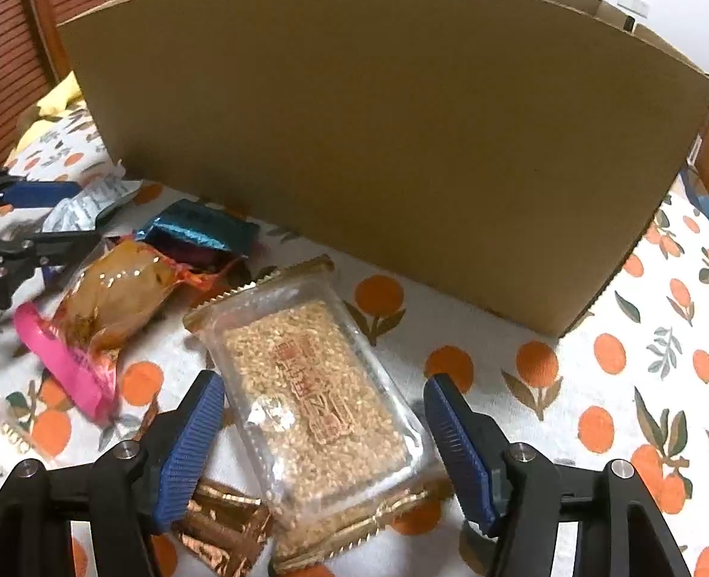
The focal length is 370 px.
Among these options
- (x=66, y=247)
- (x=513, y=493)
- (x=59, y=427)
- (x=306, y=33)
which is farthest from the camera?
(x=66, y=247)

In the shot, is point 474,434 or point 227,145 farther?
point 227,145

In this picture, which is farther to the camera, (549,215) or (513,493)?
(549,215)

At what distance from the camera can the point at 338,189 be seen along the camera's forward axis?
0.14m

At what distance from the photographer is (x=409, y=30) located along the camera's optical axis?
78mm

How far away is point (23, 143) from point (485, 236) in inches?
25.94

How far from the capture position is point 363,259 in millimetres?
170

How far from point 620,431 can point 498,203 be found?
0.363ft

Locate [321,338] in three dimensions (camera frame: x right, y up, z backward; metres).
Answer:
(-0.011, -0.017, -0.125)

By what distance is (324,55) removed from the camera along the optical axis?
9.5cm

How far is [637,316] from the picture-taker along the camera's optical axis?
0.496 feet

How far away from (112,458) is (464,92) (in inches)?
4.99

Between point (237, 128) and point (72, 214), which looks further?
point (72, 214)

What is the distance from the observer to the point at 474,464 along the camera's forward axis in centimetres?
7.6

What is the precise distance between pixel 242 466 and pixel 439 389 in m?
0.07

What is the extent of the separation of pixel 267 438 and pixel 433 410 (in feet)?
0.17

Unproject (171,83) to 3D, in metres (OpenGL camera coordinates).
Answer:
(-0.079, 0.091, -0.130)

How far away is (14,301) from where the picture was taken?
15.2 cm

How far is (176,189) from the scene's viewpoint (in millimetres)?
204

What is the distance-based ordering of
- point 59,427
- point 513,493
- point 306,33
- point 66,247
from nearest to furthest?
point 513,493, point 306,33, point 59,427, point 66,247

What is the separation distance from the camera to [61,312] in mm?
116
